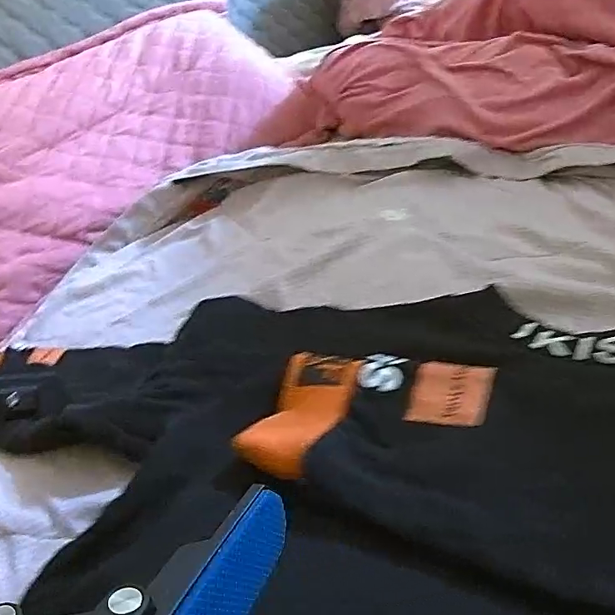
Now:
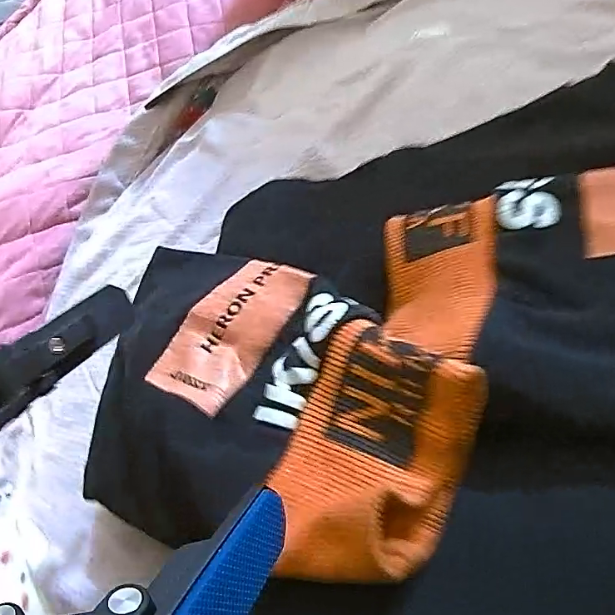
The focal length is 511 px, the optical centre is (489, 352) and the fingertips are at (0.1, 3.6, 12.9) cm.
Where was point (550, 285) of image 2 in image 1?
[373, 428]
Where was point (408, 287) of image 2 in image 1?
[290, 402]
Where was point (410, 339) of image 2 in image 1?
[276, 435]
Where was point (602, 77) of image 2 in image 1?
[479, 295]
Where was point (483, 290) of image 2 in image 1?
[329, 419]
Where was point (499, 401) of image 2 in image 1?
[313, 491]
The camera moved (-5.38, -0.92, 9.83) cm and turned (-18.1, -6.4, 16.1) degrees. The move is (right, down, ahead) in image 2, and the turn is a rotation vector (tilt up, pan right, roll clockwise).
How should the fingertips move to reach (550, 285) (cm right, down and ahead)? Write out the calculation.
Same point in image 1: (373, 428)
Lens distortion: small
Corrected for the turn = (373, 428) rotated by (18.1, 6.4, -16.1) degrees = (434, 288)
Disparity in x = 434 - 550 = -116 px
Pixels from centre = 434 - 489 = -55 px
Depth = (focal length * move right - pixels from centre * move ahead) / disparity = (511 * (-5.38) - (-55) * 9.83) / (-116) = (-2749.18 - (-540.65)) / (-116) = -2208.53 / (-116) = 19.0 cm
Right of the camera = (x - centre x) * depth / focal length = (550 - 489) * 19.0 / 511 = 2.3 cm
Down from the camera = (y - centre y) * depth / focal length = (285 - 352) * 19.0 / 511 = -2.5 cm
Offset = (right, down, depth) - fingertips = (2.3, -2.5, 19.0) - (0.1, 3.6, 12.9) = (2.2, -6.1, 6.1) cm
Would the fingertips close on that exact spot? no
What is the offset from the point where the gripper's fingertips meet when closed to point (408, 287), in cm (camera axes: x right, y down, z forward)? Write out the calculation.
Same point in image 1: (290, 402)
Lens distortion: too large to triangulate
Depth by eye ≈ 20.0 cm
Right of the camera = (x - centre x) * depth / focal length = (408 - 489) * 20.0 / 511 = -3.2 cm
Down from the camera = (y - centre y) * depth / focal length = (287 - 352) * 20.0 / 511 = -2.5 cm
Offset = (right, down, depth) - fingertips = (-3.2, -2.5, 20.0) - (0.1, 3.6, 12.9) = (-3.3, -6.1, 7.1) cm
Would the fingertips close on that exact spot? no
